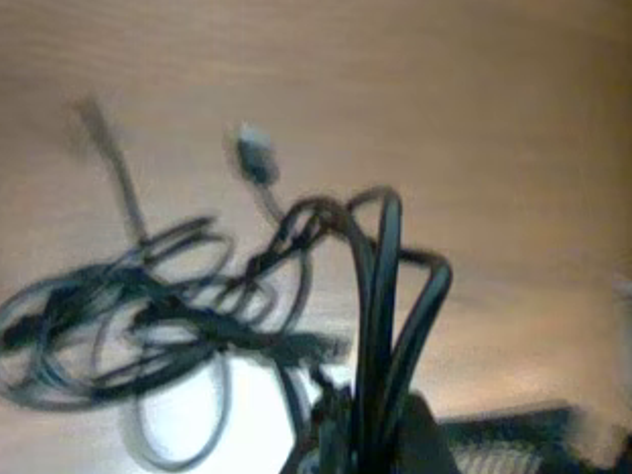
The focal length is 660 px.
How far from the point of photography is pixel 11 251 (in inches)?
13.63

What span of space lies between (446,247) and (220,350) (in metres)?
0.221

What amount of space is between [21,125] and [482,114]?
37.8cm

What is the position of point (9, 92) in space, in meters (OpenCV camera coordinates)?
(-0.150, -0.072, 0.337)

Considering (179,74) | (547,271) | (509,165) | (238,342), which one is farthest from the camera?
(547,271)

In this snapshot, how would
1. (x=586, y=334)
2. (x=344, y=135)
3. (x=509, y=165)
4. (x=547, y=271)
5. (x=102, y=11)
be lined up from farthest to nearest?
(x=586, y=334)
(x=547, y=271)
(x=509, y=165)
(x=344, y=135)
(x=102, y=11)

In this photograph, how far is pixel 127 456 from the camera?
396 mm

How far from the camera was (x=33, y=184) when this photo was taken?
348mm

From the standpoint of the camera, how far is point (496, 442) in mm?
268

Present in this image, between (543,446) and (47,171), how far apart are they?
10.74 inches

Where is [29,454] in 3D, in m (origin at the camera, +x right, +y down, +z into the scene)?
(-0.146, 0.111, 0.363)

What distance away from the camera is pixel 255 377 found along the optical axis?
0.446 metres

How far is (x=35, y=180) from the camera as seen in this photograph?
1.145 ft

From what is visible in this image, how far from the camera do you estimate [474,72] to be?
559 mm

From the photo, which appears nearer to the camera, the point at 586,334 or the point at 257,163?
the point at 257,163

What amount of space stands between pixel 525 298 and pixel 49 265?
17.53 inches

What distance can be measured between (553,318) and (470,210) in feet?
0.611

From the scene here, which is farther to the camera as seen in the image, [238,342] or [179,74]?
[238,342]

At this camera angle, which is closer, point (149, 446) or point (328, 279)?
point (149, 446)

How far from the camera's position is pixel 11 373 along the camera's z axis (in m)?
0.352

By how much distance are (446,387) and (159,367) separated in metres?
0.270

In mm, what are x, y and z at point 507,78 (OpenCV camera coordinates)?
(177, -147, 589)

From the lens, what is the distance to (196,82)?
39.8cm
